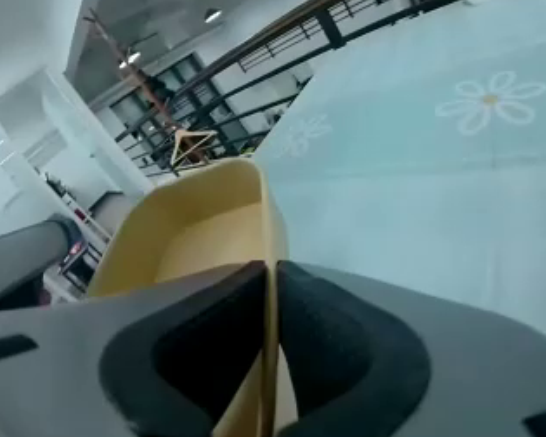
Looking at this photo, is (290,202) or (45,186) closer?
(290,202)

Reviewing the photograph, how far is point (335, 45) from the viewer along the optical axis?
1012mm

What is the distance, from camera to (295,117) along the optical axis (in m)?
0.648

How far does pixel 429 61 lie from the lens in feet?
1.446

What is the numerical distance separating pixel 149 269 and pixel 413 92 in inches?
19.29

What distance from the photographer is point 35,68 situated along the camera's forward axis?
224.6 centimetres

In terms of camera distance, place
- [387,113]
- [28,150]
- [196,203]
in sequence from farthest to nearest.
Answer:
[28,150], [387,113], [196,203]

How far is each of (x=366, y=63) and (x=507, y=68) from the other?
422 mm

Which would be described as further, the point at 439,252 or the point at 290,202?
the point at 290,202

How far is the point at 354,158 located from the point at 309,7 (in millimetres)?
960

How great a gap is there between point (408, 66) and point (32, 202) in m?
3.801

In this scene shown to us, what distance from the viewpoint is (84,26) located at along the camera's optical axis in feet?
5.911

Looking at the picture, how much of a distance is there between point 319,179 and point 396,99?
0.727 ft

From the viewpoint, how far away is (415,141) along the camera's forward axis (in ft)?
1.103

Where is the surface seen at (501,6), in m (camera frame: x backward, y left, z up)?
(-0.383, -0.598, 0.480)

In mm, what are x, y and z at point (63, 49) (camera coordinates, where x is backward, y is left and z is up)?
(-2169, 2576, 1821)

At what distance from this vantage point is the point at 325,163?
433 mm

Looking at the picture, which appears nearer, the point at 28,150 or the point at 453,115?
the point at 453,115

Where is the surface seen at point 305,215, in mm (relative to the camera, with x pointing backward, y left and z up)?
(-378, -47, 3)

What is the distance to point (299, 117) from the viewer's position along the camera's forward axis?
2.086 ft

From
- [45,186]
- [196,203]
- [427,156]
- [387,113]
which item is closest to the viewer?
[196,203]

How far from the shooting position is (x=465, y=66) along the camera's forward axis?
35.7cm

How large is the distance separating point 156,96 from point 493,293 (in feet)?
5.711
